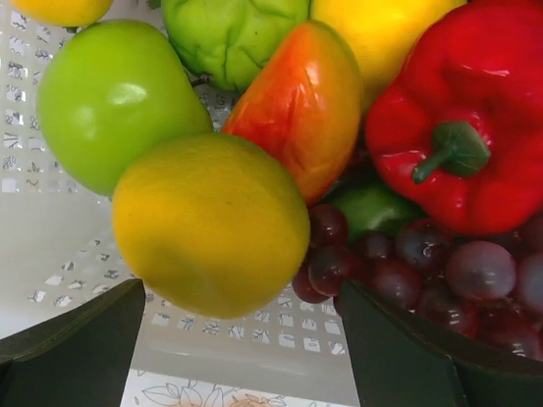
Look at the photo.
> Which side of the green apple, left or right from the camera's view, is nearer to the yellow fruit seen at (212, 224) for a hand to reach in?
Right.
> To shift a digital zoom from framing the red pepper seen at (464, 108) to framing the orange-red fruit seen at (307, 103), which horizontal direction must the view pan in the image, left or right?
Left.
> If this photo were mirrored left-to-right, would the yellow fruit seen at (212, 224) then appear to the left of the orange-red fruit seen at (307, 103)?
No.
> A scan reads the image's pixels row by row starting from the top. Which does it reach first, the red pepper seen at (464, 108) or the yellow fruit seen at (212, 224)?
The red pepper.
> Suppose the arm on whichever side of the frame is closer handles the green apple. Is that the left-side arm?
Yes.
